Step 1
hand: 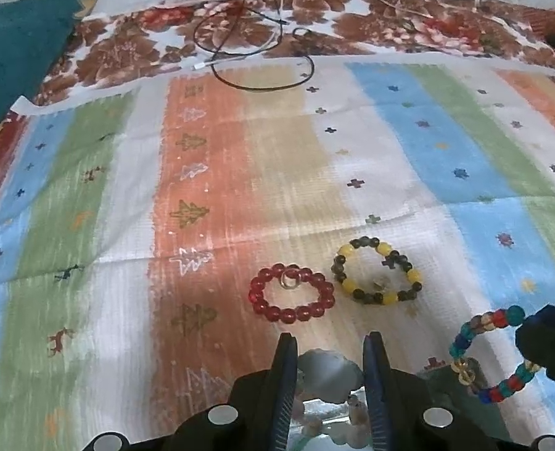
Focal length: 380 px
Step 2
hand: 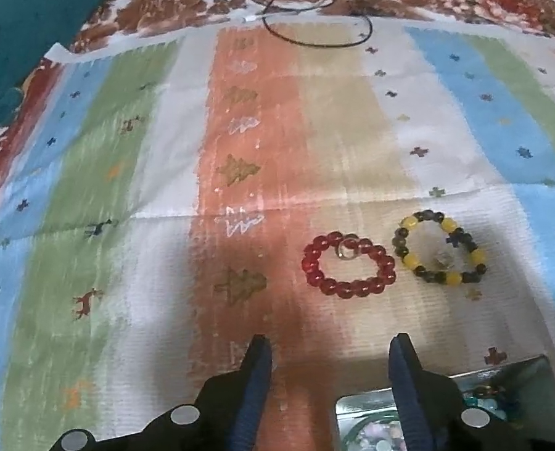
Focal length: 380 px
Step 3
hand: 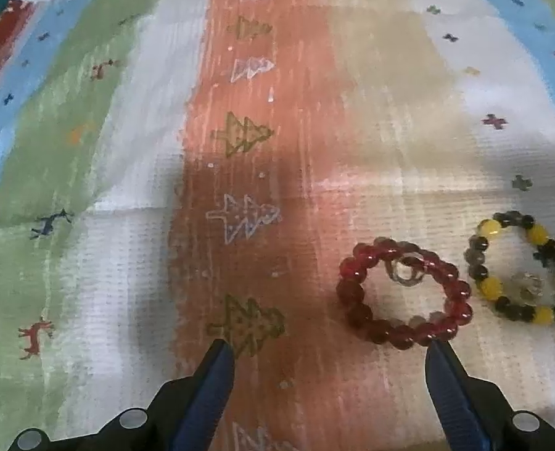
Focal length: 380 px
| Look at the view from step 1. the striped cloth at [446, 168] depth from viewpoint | 44.6 centimeters |
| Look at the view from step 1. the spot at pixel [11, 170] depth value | 50.0 centimeters |
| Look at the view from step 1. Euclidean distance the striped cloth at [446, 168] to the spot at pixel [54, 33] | 89.9 centimeters |
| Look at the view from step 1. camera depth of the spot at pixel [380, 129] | 50.4 centimeters |
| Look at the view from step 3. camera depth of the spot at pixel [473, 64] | 28.5 centimeters |
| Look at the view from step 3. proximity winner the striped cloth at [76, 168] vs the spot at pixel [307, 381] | The spot at pixel [307, 381] |
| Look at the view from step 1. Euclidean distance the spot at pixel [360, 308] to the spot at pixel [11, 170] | 56.3 centimeters |
